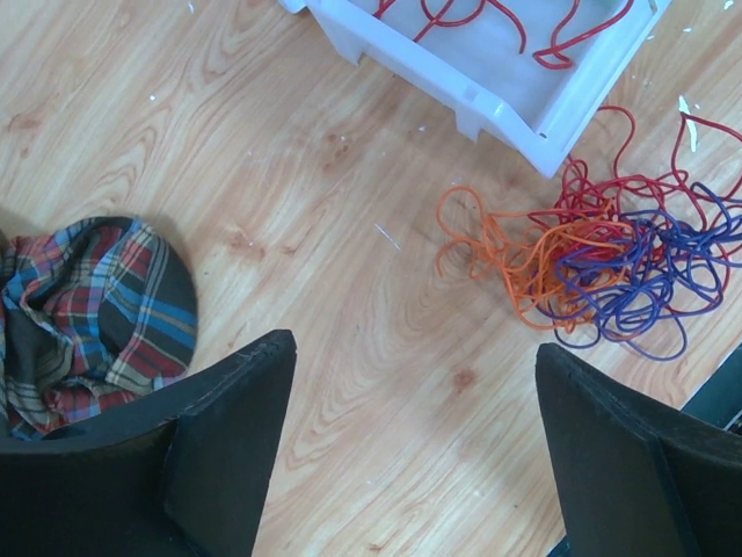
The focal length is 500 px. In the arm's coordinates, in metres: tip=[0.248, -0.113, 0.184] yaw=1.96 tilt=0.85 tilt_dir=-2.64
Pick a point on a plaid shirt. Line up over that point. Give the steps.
Plaid shirt: at (57, 313)
Spot straight below the gripper: (451, 306)
Offset right in the picture ~ -0.247 m
Offset up in the picture ~ -0.009 m
Picture right, in the arm's axes = (cos(yaw), sin(yaw)) = (cos(1.96), sin(1.96)) = (-0.379, 0.925)
Picture up, in the arm's axes = (-sin(yaw), cos(yaw)) = (-0.925, -0.379)
Move = offset right * picture right + offset up * picture up = -0.247 * (-0.379, 0.925) + (-0.009) * (-0.925, -0.379) = (0.102, -0.225) m
Target = tip + move = (0.248, -0.113) + (0.102, -0.225) = (0.350, -0.338) m
Length of the move = sqrt(0.102**2 + (-0.225)**2) = 0.247 m
Lined up to begin with (within 0.02 m)? 0.247 >= 0.02, so no
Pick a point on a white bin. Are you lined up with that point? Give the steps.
White bin: at (484, 93)
Spot straight below the gripper: (451, 306)
Offset right in the picture ~ 0.019 m
Offset up in the picture ~ 0.107 m
Picture right, in the arm's axes = (cos(yaw), sin(yaw)) = (cos(1.96), sin(1.96)) = (-0.379, 0.925)
Picture up, in the arm's axes = (-sin(yaw), cos(yaw)) = (-0.925, -0.379)
Move = offset right * picture right + offset up * picture up = 0.019 * (-0.379, 0.925) + 0.107 * (-0.925, -0.379) = (-0.106, -0.023) m
Target = tip + move = (0.248, -0.113) + (-0.106, -0.023) = (0.142, -0.136) m
Length of the move = sqrt((-0.106)**2 + (-0.023)**2) = 0.108 m
Lined up (within 0.02 m)? 0.108 >= 0.02, so no
